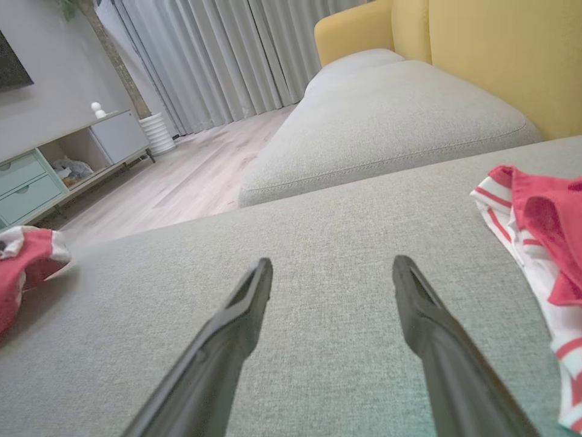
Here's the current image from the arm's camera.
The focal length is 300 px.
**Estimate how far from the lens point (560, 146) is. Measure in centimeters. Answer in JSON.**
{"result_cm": 28.3}

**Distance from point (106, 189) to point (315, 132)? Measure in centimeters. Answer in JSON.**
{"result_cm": 254.6}

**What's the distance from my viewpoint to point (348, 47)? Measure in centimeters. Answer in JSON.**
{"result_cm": 246.3}

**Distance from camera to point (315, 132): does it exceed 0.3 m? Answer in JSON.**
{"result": true}

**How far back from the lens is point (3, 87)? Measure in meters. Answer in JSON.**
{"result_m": 2.169}

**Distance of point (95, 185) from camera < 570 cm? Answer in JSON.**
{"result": true}

